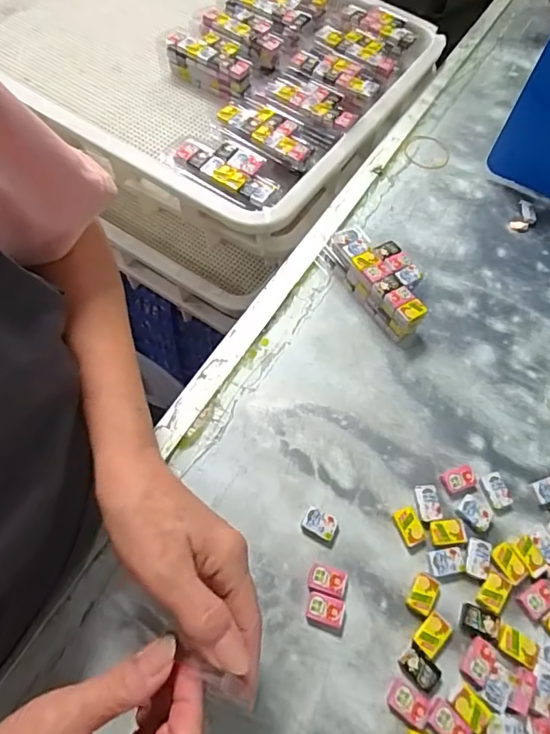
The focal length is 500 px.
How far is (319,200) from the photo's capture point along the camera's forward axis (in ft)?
1.970

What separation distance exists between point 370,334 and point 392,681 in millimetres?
276

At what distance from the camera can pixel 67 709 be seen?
26.0cm

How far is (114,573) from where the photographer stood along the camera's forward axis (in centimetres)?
39.3

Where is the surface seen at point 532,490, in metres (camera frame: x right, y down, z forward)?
(0.216, 0.101, 0.428)

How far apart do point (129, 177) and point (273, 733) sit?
571 mm

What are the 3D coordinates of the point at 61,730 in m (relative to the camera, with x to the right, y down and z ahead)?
(-0.098, 0.165, 0.256)

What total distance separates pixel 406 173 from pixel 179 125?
292mm

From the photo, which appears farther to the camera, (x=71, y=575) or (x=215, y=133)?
(x=215, y=133)

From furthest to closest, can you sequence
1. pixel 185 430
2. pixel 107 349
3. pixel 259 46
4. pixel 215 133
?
pixel 259 46, pixel 215 133, pixel 185 430, pixel 107 349

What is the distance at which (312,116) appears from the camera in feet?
1.955

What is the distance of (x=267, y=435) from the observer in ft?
1.450

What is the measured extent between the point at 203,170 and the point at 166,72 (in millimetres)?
252

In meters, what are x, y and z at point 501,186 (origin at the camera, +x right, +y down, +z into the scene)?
(0.279, -0.222, 0.589)

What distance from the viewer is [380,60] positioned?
2.111 ft

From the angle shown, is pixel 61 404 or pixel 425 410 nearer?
pixel 61 404

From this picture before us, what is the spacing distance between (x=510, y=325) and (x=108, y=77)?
2.070 feet

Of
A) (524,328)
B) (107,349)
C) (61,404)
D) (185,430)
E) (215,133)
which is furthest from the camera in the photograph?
(215,133)

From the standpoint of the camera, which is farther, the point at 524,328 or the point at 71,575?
the point at 524,328

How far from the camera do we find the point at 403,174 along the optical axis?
1.943ft

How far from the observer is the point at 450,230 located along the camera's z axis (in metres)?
0.552

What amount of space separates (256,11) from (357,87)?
0.214 m

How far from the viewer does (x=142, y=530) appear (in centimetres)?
28.0
